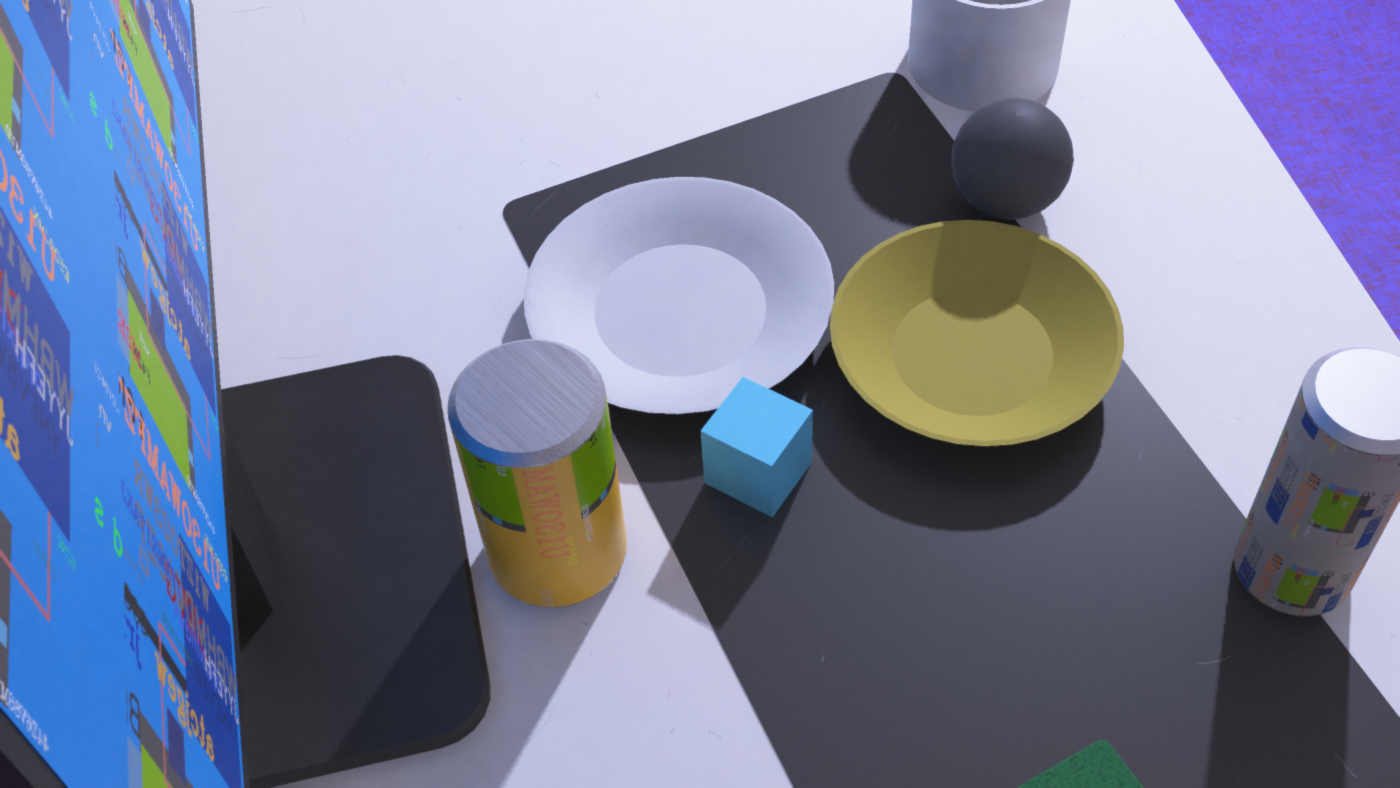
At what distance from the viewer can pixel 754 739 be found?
0.717 meters

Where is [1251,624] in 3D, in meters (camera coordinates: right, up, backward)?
(0.247, -0.103, -0.740)

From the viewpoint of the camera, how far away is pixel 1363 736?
0.706 m

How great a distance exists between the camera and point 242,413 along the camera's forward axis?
0.824 metres

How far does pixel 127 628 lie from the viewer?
46.2 cm

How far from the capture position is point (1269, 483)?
0.700 m

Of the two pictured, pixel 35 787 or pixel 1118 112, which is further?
pixel 1118 112

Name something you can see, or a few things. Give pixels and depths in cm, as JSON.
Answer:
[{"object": "ball", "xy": [1012, 158], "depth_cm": 84.5}, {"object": "plate", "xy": [682, 291], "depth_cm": 86.7}]

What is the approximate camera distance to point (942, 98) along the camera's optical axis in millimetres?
948

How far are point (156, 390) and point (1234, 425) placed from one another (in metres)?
0.508

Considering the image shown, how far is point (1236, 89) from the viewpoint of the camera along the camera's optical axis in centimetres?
215.4

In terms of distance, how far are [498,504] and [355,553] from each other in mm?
113

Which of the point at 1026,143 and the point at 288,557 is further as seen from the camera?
the point at 1026,143

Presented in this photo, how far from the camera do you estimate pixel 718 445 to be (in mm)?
765

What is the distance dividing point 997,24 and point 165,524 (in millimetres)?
546

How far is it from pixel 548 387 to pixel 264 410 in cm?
20.9

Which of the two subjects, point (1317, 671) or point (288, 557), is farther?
point (288, 557)

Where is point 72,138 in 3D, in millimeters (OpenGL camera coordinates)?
(-197, 80, -519)
